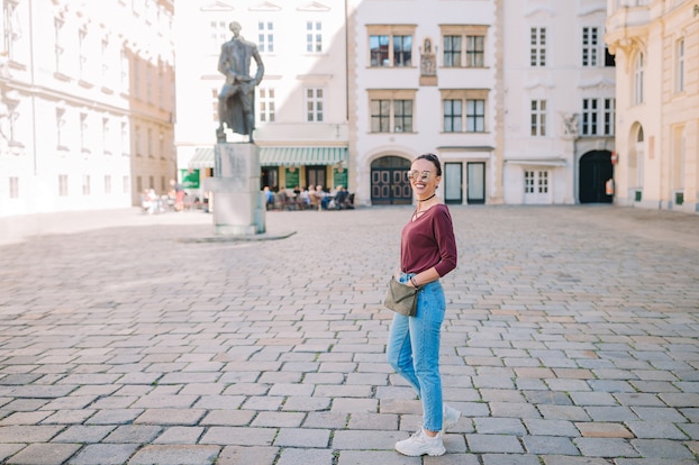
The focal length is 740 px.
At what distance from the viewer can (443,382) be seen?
5.13 meters

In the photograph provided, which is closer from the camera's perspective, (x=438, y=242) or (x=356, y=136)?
(x=438, y=242)

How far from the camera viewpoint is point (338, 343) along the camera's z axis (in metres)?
6.40

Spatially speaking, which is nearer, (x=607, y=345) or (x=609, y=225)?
(x=607, y=345)

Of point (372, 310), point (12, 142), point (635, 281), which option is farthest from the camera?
point (12, 142)

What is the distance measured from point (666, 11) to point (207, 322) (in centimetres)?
2805

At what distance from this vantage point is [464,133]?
4083cm

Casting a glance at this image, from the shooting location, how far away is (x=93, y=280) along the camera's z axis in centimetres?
1062

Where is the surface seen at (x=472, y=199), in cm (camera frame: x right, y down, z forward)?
(682, -184, 4099)

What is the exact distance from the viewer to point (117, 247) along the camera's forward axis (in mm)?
15680

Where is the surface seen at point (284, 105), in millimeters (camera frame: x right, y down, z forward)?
(-3574, -7056, 40938)

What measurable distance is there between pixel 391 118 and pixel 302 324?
34423mm

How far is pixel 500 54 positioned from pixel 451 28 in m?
3.08

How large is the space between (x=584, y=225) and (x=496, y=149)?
1919cm

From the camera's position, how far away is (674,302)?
8.35 m

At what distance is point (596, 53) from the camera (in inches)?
1600

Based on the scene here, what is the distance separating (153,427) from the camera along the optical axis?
4.24 m

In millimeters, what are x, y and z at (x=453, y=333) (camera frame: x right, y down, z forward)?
(957, 926, 6812)

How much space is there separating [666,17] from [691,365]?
1093 inches

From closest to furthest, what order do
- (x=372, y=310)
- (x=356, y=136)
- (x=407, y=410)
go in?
1. (x=407, y=410)
2. (x=372, y=310)
3. (x=356, y=136)

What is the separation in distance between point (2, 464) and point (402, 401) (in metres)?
2.31

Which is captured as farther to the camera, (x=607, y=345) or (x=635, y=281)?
(x=635, y=281)

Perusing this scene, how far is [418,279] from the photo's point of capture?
3.71m
